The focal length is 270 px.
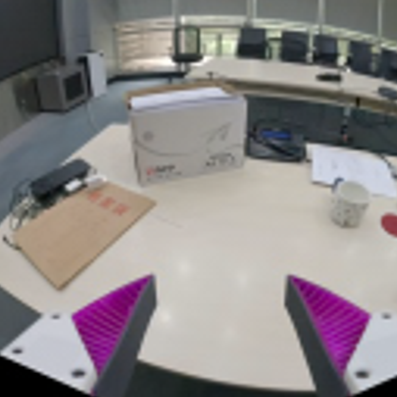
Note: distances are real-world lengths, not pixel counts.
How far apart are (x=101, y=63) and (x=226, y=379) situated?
4.536 m

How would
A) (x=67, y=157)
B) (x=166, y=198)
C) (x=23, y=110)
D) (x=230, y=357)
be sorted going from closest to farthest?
(x=230, y=357), (x=166, y=198), (x=67, y=157), (x=23, y=110)

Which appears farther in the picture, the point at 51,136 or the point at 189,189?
the point at 51,136

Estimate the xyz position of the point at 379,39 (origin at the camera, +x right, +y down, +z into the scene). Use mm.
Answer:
(3699, -3253, 3971)

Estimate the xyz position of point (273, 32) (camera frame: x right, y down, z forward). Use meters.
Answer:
(1.354, -3.080, 4.284)

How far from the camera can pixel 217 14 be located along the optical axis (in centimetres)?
427.0

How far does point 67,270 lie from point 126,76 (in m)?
5.284

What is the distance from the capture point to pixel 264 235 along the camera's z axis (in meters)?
0.607

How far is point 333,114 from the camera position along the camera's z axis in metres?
2.035

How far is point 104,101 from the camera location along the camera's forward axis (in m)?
3.882

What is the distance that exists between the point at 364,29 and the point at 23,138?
6307 millimetres

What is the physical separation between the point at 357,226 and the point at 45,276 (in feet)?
2.460

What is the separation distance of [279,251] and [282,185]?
24.9 centimetres

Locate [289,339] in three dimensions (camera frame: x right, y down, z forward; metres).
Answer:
(0.148, 0.244, 0.405)

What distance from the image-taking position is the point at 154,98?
75.7cm

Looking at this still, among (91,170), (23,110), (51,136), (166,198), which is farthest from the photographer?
(23,110)

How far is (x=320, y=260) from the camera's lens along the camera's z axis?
53.5 centimetres

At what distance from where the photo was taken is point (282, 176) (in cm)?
79.0

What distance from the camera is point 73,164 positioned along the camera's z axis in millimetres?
815

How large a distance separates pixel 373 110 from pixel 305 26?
371.8 centimetres

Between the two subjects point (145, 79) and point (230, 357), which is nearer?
point (230, 357)

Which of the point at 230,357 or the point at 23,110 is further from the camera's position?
the point at 23,110

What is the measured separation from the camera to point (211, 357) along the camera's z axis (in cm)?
39.2
